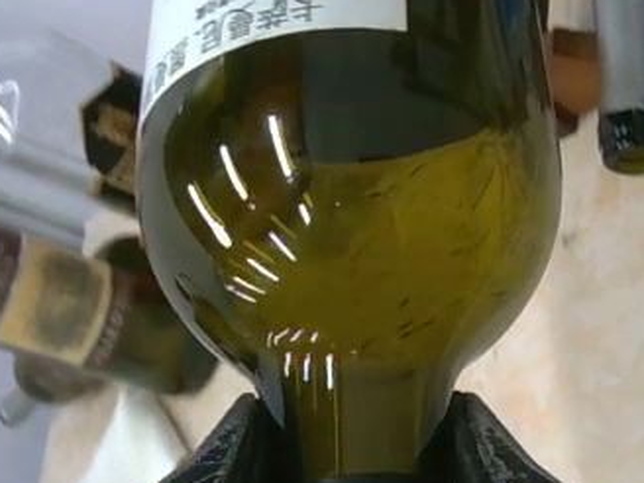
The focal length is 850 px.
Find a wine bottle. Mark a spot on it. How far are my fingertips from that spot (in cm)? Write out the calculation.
Where the fingertips would meet: pixel (374, 413), depth ≈ 14.9 cm
Wine bottle: pixel (346, 152), depth ≈ 11.7 cm
Ahead = object depth - fingertip depth = 11.7 - 14.9 = -3.2 cm
Right of the fingertips ≈ -0.3 cm
Down from the fingertips ≈ -4.0 cm
Distance = √(ahead² + right² + down²) = √((-3.2)² + (-0.3)² + (-4.0)²) = 5.1 cm
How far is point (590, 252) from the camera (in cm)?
34.6
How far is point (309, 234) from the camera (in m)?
0.117
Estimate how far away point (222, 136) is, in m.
0.119
